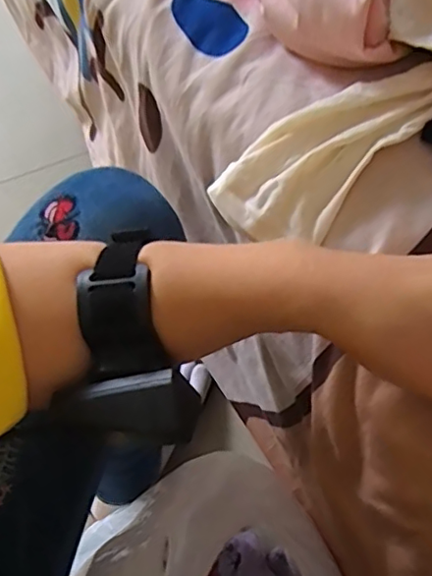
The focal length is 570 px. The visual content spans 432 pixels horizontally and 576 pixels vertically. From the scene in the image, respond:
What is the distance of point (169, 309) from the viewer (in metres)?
0.271

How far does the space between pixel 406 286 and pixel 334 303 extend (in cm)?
3.2

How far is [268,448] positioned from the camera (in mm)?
545

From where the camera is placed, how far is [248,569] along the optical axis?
59.2cm

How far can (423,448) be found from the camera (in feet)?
0.992

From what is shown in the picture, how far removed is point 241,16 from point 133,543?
38.9cm

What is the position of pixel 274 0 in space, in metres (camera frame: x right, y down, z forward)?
(0.037, -0.178, 0.378)

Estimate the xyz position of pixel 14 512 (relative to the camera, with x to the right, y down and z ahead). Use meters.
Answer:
(-0.127, 0.143, 0.352)

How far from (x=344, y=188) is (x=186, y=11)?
0.590ft

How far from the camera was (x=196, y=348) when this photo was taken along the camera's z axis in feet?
0.969

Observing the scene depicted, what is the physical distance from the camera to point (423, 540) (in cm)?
31.1

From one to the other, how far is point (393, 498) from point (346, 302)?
142mm

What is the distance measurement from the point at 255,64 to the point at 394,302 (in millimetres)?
210

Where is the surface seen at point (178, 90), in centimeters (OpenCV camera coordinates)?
(-2.6, -13.2, 40.6)

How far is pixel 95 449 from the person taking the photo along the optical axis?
366 millimetres

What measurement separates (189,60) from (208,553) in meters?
0.381

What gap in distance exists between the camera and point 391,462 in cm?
31.9

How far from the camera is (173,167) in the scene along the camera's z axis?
463mm
